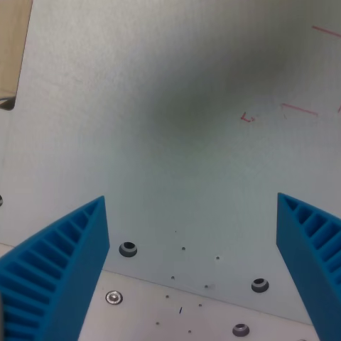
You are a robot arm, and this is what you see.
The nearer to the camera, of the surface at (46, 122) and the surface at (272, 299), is the surface at (46, 122).
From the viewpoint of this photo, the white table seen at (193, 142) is 12.5 inches away.
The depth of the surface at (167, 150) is 12.6 inches.
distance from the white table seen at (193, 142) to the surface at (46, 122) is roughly 4.2 inches
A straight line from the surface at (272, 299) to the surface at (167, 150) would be 6.5 inches long.
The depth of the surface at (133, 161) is 12.8 inches.
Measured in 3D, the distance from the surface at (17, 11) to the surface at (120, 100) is 3.3 inches.
